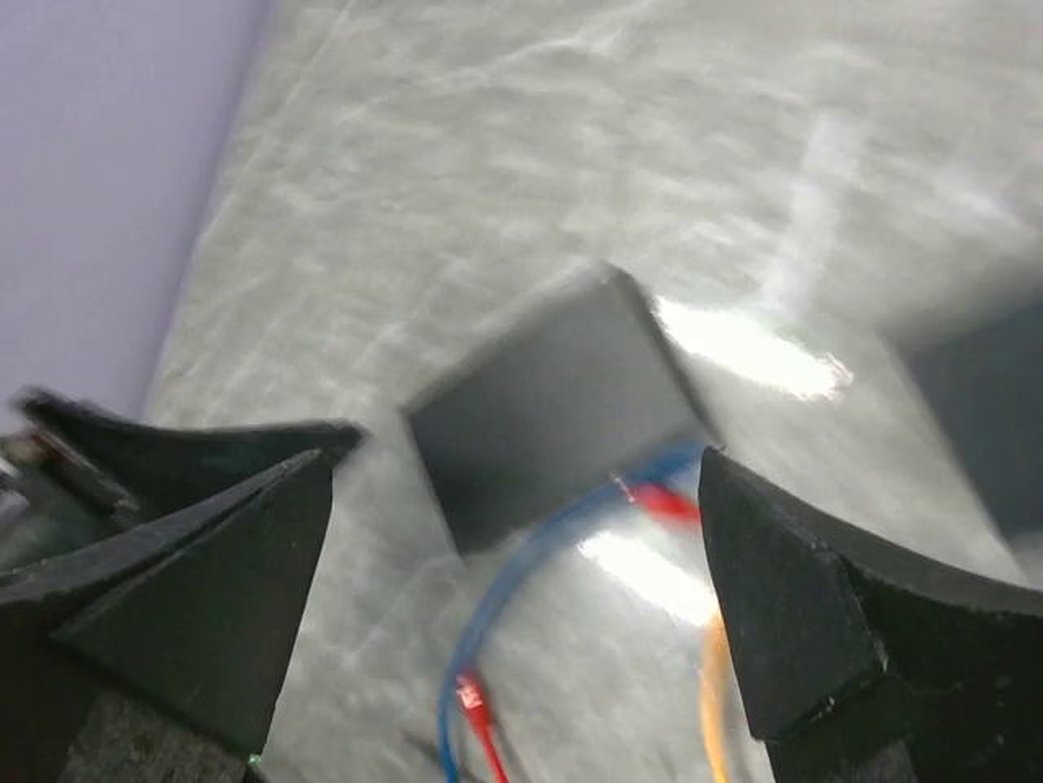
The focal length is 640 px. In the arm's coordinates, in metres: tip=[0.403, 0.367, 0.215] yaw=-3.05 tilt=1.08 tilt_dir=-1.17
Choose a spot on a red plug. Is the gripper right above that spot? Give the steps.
Red plug: pixel (468, 689)
Spot straight below the gripper: (725, 466)
Offset right in the picture ≈ -0.151 m
Offset up in the picture ≈ -0.130 m
Picture right, in the arm's axes = (cos(yaw), sin(yaw)) = (cos(-3.05), sin(-3.05)) = (-0.996, -0.091)
Picture up, in the arm's axes = (-sin(yaw), cos(yaw)) = (0.091, -0.996)
Move = offset right × picture right + offset up × picture up = -0.151 × (-0.996, -0.091) + (-0.130) × (0.091, -0.996) = (0.139, 0.143) m
New position = tip + move = (0.403, 0.367) + (0.139, 0.143) = (0.542, 0.510) m
Length of the move = √(0.139² + 0.143²) = 0.199 m
Lined up (within 0.02 m)? 0.199 ≥ 0.02, so no
